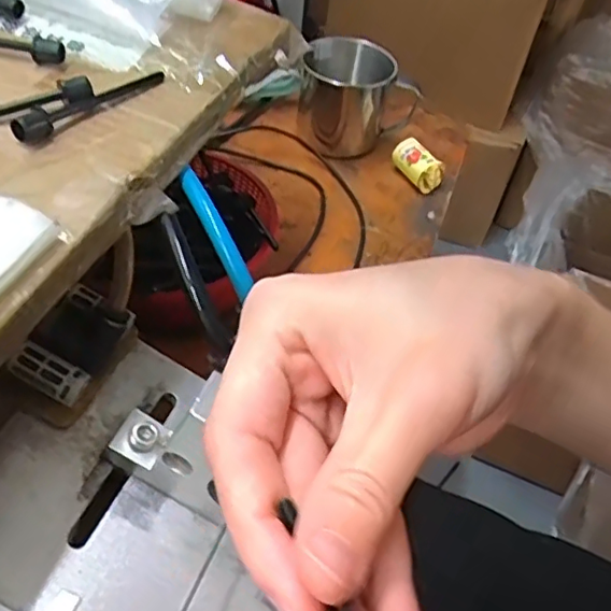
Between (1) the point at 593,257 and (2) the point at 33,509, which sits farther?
(1) the point at 593,257

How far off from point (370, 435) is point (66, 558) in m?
0.149

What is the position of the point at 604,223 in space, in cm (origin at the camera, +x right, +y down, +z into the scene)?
(49.5, -13.6, 104.2)

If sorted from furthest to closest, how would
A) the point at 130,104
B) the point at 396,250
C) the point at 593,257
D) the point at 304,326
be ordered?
the point at 593,257, the point at 396,250, the point at 130,104, the point at 304,326

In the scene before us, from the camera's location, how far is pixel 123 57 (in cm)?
28.5

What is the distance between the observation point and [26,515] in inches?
9.20

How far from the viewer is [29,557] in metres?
0.226

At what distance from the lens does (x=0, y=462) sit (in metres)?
0.239

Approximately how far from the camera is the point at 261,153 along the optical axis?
509 millimetres

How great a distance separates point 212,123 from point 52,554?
0.186 meters

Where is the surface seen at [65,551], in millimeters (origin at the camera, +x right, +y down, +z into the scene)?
(-89, 91, 232)

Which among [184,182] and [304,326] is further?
[184,182]

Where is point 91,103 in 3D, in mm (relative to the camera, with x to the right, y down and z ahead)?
(-86, -81, 252)

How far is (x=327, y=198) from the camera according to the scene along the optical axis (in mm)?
473

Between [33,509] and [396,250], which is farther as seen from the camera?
[396,250]

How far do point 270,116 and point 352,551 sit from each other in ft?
1.537

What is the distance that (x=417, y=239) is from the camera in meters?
0.453

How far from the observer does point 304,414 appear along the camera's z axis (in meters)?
0.159

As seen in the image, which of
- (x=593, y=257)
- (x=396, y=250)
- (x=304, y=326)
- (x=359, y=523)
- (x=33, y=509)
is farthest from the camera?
(x=593, y=257)

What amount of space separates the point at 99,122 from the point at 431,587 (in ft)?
1.300

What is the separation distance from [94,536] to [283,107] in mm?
411

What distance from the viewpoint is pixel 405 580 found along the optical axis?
0.505 ft

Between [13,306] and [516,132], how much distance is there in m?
1.380
